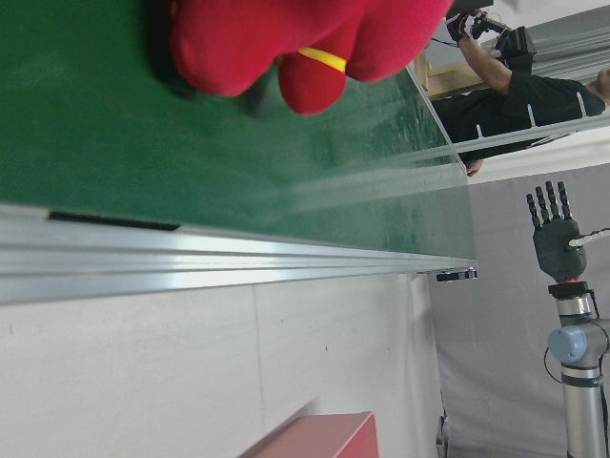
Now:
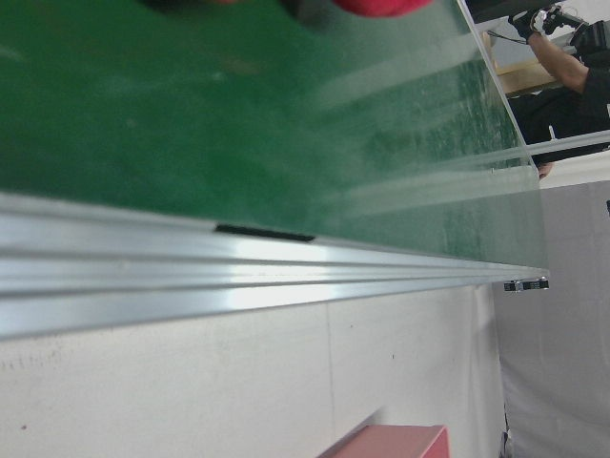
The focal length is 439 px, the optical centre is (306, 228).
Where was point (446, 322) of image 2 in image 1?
[381, 313]
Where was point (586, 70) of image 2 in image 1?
[510, 73]
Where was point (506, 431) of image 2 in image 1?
[443, 416]
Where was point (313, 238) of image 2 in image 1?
[174, 226]
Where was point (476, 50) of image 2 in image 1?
hidden
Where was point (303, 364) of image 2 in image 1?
[230, 360]
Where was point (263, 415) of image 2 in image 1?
[186, 412]
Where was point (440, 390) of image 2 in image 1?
[376, 379]
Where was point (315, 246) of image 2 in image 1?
[178, 235]
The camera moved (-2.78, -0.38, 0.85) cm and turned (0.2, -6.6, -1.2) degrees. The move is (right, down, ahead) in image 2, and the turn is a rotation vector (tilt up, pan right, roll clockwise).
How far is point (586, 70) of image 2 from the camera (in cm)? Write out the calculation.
Same point in image 1: (510, 73)
Lens distortion: small
Corrected for the turn = (510, 73) rotated by (-0.2, 6.6, 1.2) degrees = (578, 70)
Parallax in x = 578 - 586 = -8 px, too small to triangulate
Depth ≈ 162.1 cm
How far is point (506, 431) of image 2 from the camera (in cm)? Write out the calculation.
Same point in image 1: (443, 416)
Lens distortion: small
Corrected for the turn = (443, 416) rotated by (-0.2, 6.6, 1.2) degrees = (497, 430)
Parallax in x = 497 - 506 = -9 px, too small to triangulate
Depth ≈ 145.9 cm
